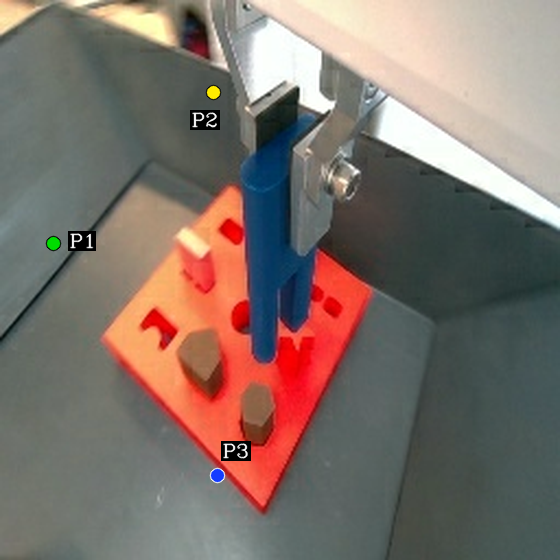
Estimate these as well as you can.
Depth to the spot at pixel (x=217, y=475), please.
about 37.8 cm
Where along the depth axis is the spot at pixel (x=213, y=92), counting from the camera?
about 45.7 cm
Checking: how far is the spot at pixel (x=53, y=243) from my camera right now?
about 47.8 cm
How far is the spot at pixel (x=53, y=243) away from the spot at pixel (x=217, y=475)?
about 33.5 cm
